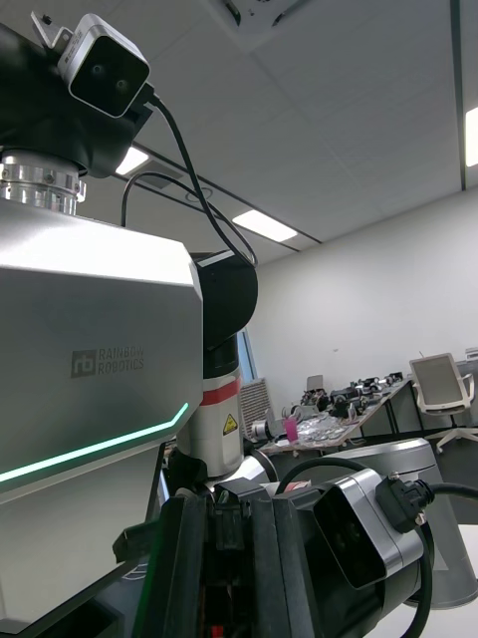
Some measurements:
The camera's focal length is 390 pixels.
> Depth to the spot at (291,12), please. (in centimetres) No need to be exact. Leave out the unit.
175
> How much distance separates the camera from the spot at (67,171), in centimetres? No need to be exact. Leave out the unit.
28
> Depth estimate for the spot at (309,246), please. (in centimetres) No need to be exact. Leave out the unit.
519
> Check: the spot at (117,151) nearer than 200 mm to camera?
No
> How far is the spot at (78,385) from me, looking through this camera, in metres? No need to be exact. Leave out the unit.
0.23
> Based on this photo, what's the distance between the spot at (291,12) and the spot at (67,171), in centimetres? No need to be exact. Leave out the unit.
199
